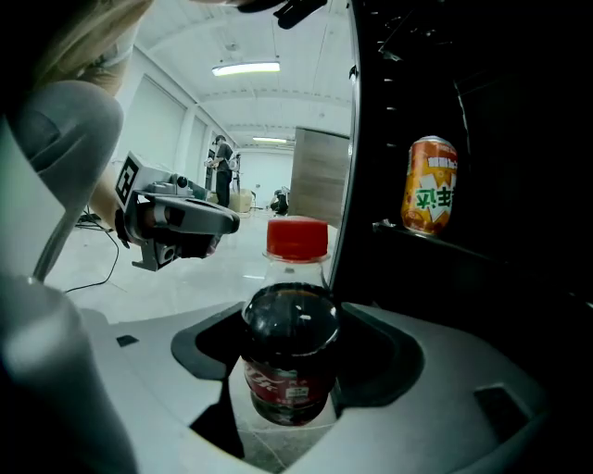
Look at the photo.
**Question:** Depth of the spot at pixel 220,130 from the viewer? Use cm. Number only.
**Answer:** 395.7

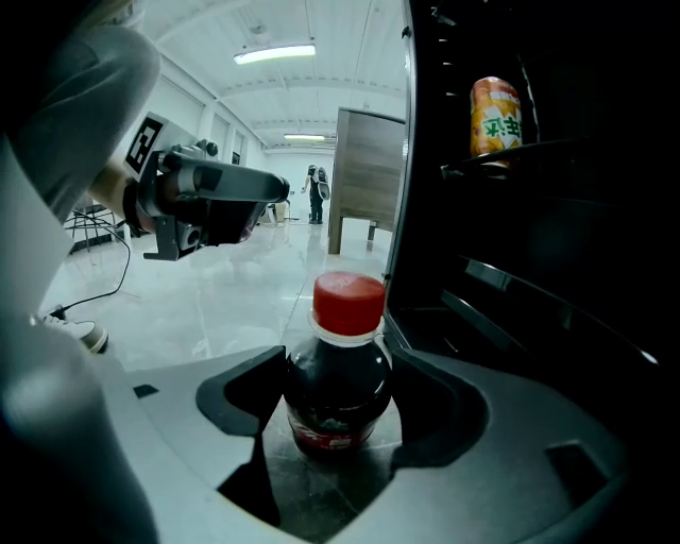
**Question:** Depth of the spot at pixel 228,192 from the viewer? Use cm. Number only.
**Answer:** 11.8

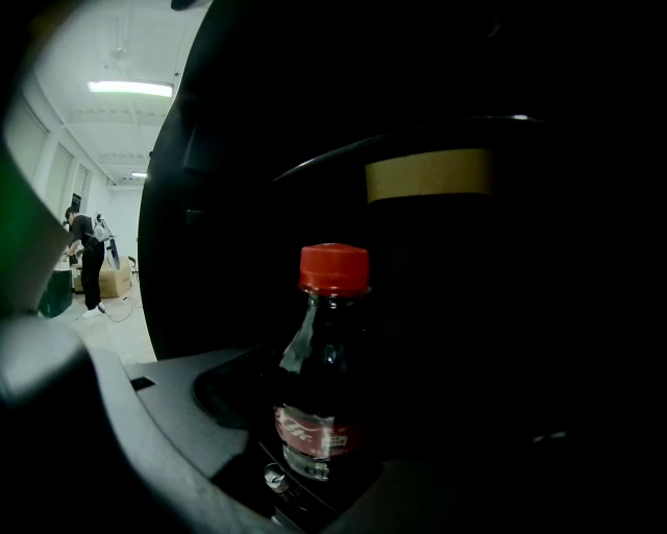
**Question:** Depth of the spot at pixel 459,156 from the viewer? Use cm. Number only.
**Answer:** 7.1

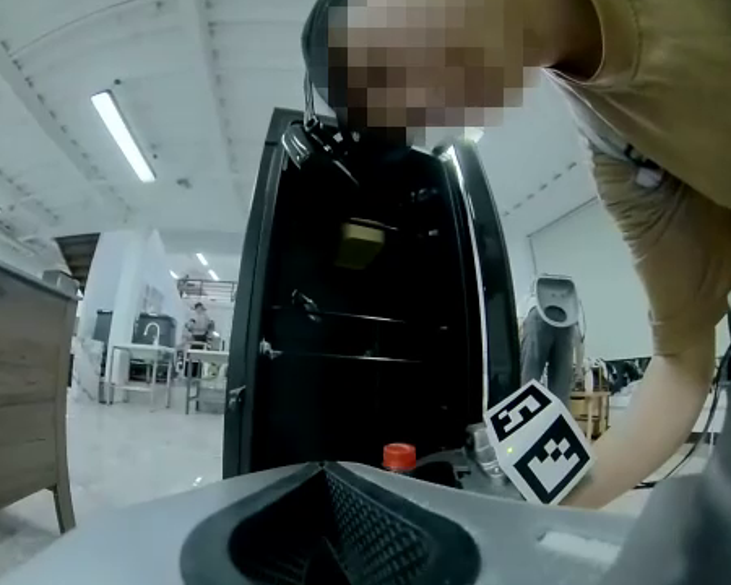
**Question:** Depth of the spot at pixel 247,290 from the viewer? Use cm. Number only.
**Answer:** 28.7

